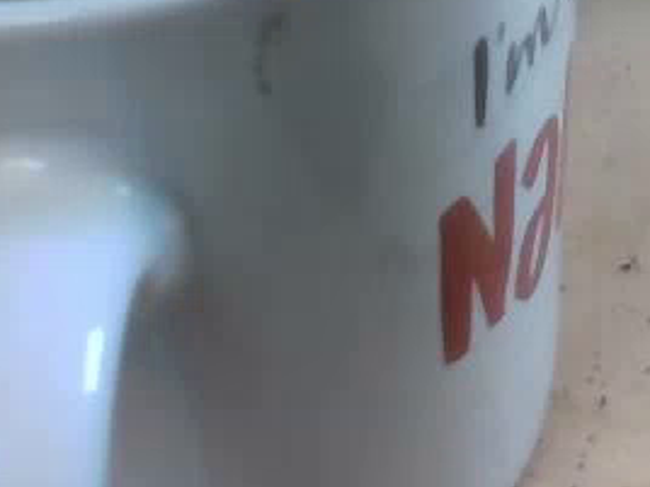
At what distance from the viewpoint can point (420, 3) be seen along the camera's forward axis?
4.29 inches

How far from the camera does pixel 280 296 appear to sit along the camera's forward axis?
12.1 cm

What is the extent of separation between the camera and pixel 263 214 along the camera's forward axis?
0.114m

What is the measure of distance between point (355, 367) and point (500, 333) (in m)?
0.021

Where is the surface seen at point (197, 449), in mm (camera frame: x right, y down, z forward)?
(-11, 18, 133)

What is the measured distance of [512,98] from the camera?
0.125 m

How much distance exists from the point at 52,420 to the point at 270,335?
0.034 meters

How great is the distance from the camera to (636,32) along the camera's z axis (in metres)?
0.225

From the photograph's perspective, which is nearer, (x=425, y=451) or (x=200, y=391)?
(x=200, y=391)

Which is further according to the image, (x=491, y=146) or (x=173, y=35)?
(x=491, y=146)

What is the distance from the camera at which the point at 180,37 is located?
3.92 inches

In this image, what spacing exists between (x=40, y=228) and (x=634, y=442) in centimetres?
10.0

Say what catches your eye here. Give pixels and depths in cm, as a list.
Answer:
- handle (23, 449): 9.1 cm

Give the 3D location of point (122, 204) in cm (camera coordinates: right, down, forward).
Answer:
(-1.4, -0.3, 10.5)

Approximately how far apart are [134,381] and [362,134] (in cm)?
2.9

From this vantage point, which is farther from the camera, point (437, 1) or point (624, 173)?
point (624, 173)

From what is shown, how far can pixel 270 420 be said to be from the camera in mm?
133

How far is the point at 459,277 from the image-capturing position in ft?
0.438
